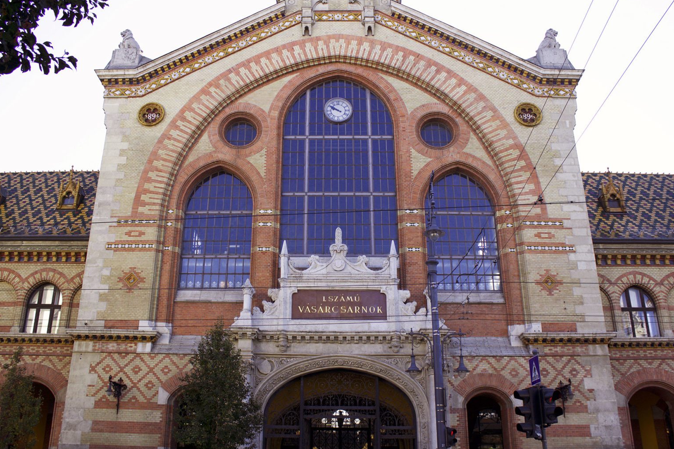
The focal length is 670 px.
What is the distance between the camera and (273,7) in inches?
1142

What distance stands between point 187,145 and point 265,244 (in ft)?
18.1

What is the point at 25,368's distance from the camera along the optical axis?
81.8ft

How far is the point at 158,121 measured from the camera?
90.3 ft

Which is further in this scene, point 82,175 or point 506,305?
point 82,175

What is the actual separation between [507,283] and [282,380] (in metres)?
9.23

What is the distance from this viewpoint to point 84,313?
81.0 ft

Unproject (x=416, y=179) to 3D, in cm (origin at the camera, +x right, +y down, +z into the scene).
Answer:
(317, -178, 2653)

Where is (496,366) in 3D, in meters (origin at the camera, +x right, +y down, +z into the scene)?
(5.69, 5.06, 23.75)

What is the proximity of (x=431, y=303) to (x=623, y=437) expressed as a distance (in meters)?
9.95

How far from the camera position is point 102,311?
24702mm

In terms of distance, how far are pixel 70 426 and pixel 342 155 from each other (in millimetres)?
14376

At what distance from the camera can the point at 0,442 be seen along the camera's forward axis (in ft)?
74.4

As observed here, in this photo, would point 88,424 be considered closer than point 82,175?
Yes

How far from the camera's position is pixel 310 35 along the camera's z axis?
2898 cm

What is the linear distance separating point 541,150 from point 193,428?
16903 mm

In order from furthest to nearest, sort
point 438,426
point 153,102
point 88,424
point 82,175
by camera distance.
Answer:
point 82,175 → point 153,102 → point 88,424 → point 438,426

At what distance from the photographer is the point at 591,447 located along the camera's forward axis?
22.6m

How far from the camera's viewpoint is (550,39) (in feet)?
94.4

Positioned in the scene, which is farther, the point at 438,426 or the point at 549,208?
the point at 549,208

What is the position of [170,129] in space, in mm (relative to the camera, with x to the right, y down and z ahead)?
(-6842, -3914, 27366)

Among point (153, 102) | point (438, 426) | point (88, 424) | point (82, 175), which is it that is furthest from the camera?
point (82, 175)

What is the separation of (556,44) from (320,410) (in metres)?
18.3
